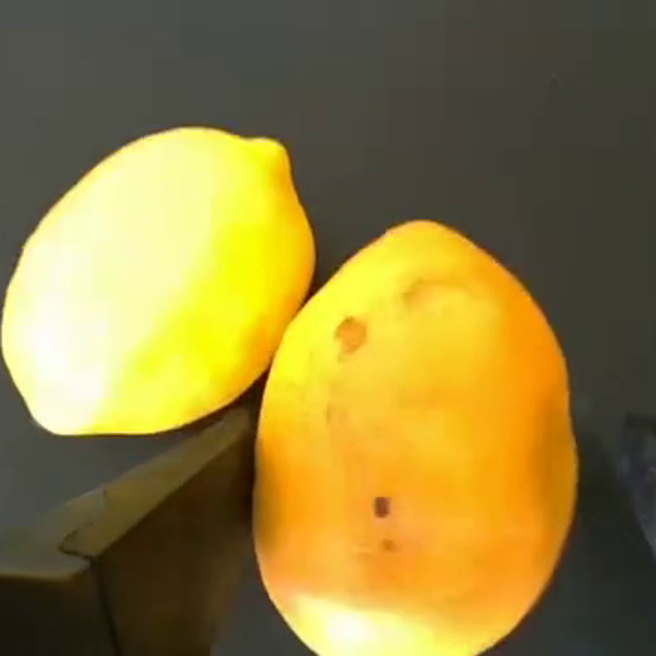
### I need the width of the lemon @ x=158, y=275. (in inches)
about 2.3 in

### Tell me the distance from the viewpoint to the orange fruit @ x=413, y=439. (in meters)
about 0.083 m

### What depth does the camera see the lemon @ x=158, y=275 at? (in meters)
about 0.101 m

